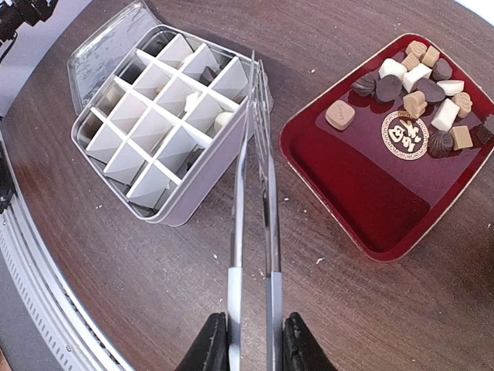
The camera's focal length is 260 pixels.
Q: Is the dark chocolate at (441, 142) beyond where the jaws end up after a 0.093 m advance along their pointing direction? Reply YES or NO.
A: YES
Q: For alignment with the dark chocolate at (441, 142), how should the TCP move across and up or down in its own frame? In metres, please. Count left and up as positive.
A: -0.189, 0.039
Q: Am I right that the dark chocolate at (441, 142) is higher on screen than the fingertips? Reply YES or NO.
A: YES
